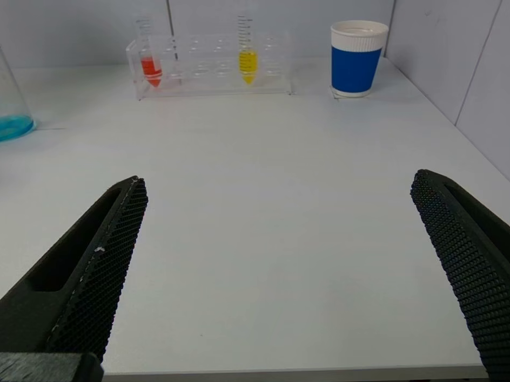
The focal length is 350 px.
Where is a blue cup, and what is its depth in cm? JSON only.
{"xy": [358, 35], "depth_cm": 44.8}
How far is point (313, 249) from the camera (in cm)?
28.0
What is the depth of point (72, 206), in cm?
33.3
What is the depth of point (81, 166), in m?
0.390
